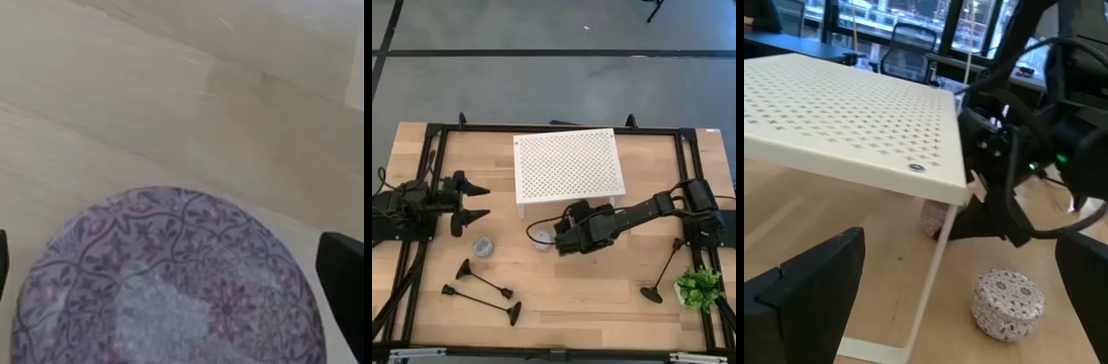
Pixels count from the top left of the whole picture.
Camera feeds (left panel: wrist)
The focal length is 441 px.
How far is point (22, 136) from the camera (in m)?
0.14
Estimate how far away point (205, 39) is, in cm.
15.9
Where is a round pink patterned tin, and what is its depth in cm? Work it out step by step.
Pixel: (169, 300)
Edges: (17, 304), (315, 304)
Apparent size = 315 − 17 = 298 px
Actual size ≈ 6.0 cm
Depth = focal length × actual size ÷ apparent size = 441 × 6.0 ÷ 298 = 8.9 cm
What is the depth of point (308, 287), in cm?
9.1
